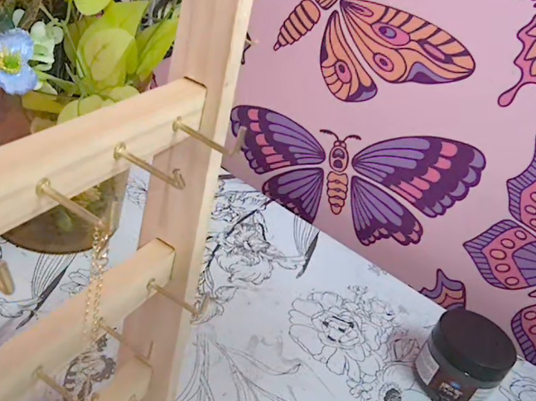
How far off is the small dark jar at pixel (467, 356) from whoever took this picture, in mm?
Answer:
491 millimeters.
width of the small dark jar at pixel (467, 356), in mm?
Answer:
91 millimeters.
